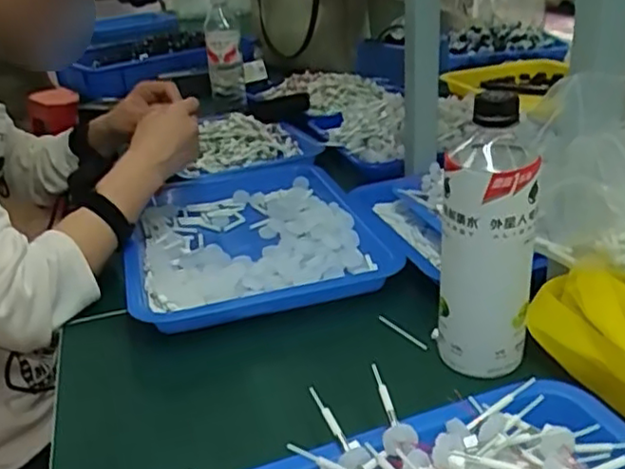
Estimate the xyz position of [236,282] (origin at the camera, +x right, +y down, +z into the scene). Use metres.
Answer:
(-0.071, 0.045, 0.611)

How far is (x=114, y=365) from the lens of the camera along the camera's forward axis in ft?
1.92

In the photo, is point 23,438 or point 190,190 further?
point 190,190

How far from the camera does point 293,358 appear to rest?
1.865ft

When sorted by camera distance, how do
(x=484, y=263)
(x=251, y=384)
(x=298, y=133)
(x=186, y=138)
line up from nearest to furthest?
(x=484, y=263), (x=251, y=384), (x=186, y=138), (x=298, y=133)

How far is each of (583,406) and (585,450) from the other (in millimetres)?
27

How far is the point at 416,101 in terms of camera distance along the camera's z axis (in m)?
0.84

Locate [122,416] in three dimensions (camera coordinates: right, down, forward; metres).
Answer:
(-0.166, 0.158, 0.567)

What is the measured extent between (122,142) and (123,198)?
0.561ft

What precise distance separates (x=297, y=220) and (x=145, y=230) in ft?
0.61

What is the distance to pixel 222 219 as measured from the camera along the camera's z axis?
0.80 metres

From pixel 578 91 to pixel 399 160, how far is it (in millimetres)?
408

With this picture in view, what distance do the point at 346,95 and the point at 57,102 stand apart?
134.0 centimetres

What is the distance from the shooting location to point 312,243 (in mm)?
709

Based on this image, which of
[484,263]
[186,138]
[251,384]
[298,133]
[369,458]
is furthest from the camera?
[298,133]

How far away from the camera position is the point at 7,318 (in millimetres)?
568

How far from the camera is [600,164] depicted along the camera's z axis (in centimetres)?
44.0

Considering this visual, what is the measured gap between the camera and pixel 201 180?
873 millimetres

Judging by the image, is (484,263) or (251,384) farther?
(251,384)

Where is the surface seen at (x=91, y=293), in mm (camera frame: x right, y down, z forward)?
(-209, 56, 617)

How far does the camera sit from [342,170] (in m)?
0.90

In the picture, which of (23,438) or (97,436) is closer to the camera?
(97,436)

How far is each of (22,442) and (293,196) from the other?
42.9cm
